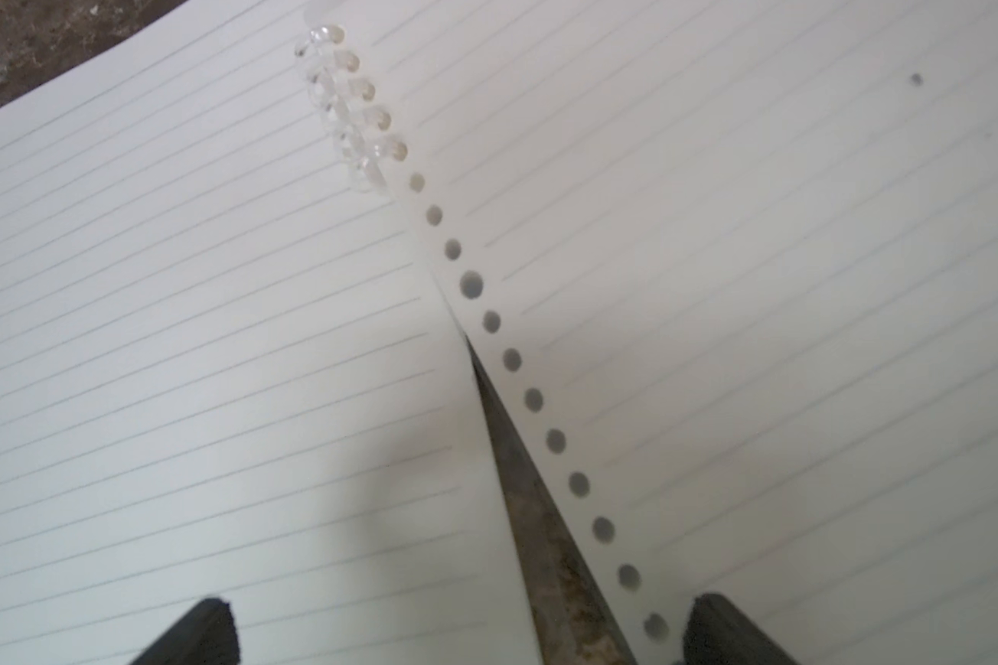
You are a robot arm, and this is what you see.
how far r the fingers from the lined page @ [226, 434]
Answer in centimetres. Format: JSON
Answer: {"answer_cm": 8.3}
